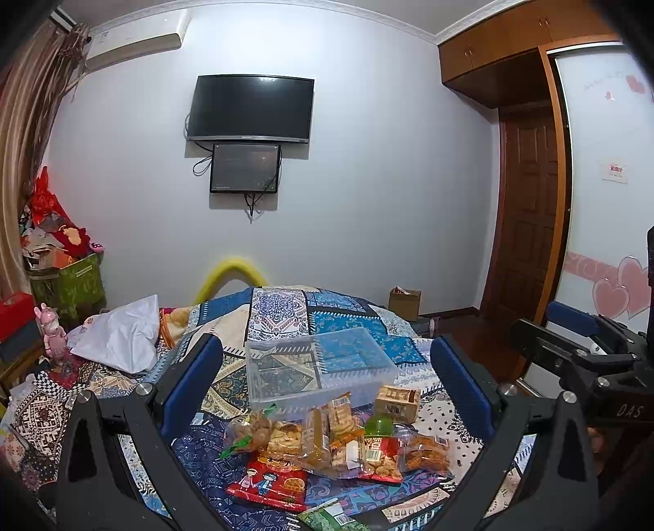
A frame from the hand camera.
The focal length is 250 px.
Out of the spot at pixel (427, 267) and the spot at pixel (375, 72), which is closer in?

spot at pixel (375, 72)

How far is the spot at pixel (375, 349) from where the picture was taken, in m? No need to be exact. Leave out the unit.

0.5

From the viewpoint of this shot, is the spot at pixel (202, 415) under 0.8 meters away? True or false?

true

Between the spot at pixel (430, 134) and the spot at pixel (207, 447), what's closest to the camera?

spot at pixel (207, 447)

